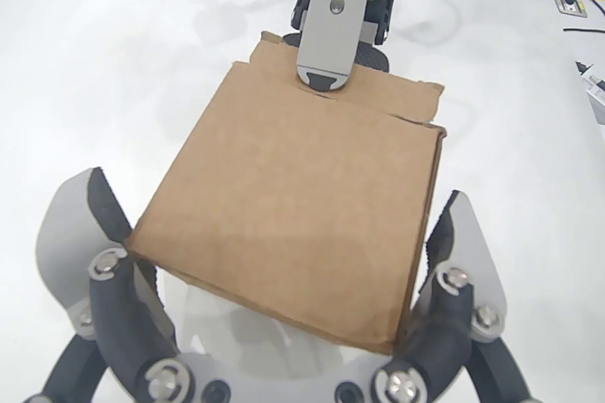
For the carton, the width is 83 mm.
